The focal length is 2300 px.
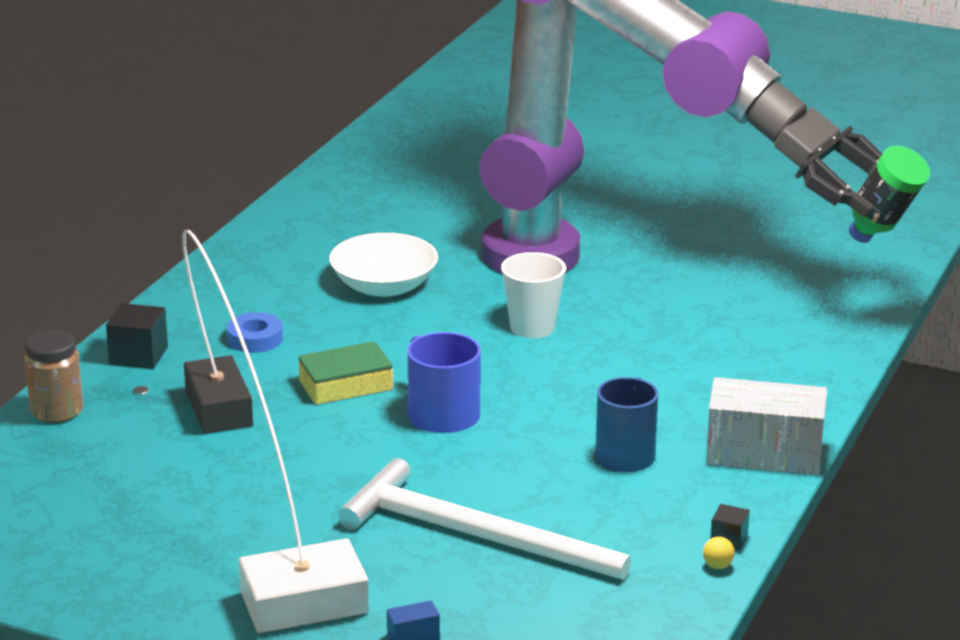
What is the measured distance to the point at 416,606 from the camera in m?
2.260

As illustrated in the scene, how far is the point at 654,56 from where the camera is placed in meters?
2.770

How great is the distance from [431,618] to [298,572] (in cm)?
14.5

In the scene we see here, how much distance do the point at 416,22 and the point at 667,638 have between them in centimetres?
349.0

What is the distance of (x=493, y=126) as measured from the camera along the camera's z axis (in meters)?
3.364

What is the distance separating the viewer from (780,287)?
2.921 meters

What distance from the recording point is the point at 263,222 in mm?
3081

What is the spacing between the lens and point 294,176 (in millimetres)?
3210

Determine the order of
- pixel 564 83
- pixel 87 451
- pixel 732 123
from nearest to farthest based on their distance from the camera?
1. pixel 87 451
2. pixel 564 83
3. pixel 732 123

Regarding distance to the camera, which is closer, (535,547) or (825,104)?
(535,547)

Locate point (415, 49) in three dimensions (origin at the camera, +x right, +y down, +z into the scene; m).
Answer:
(-0.152, -0.637, 5.427)

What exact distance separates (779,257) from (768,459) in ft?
1.722

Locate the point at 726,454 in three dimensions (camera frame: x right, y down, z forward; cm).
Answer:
(27.1, 14.8, 253.7)

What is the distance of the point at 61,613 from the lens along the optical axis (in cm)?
229.9

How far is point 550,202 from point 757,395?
0.499 metres

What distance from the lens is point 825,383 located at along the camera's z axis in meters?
2.707

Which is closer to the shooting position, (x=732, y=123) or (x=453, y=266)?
(x=453, y=266)
